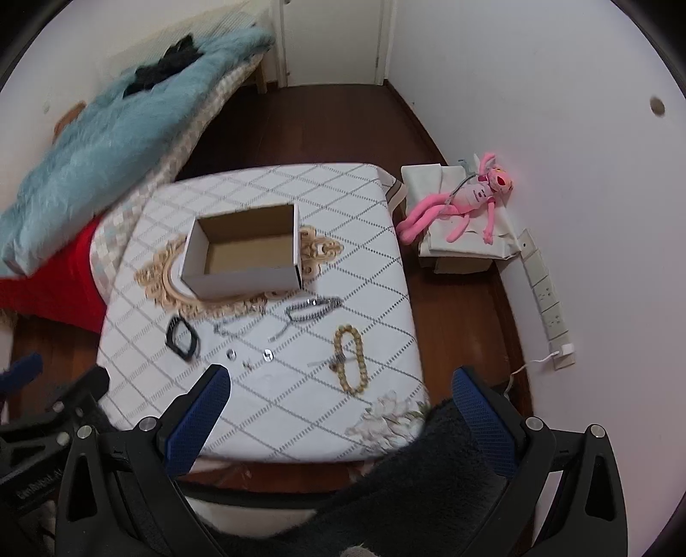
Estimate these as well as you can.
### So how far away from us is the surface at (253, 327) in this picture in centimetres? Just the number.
36.6

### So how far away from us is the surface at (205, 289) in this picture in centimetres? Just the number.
35.9

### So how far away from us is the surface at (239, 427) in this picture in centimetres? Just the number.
30.0

